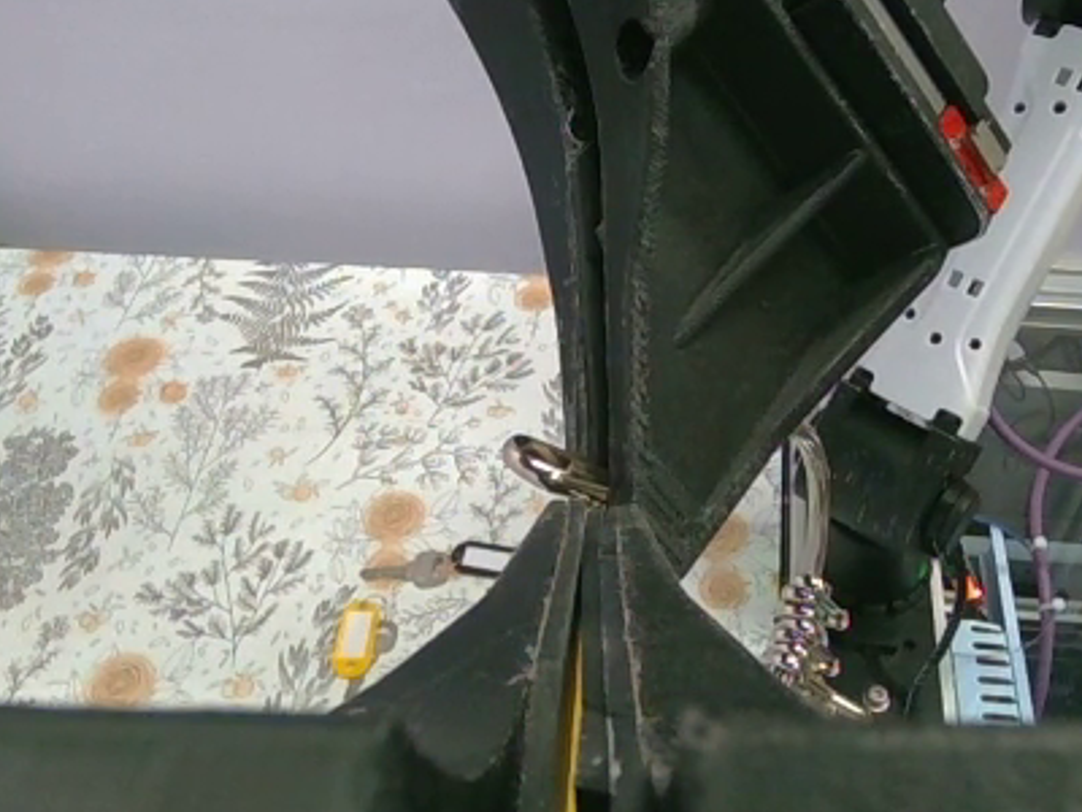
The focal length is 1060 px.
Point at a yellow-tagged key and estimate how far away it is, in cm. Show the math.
Position in the image: (361, 626)
Edges: (351, 680), (363, 600)
Span in the image = sqrt((363 - 351)^2 + (680 - 600)^2) = 81 px
Actual span ≈ 4.7 cm
Distance from the camera = focal length * actual span / span in the image = 1060 * 4.7 / 81 = 61.5 cm
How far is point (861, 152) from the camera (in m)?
0.176
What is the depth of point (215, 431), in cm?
72.2
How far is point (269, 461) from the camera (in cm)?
70.2
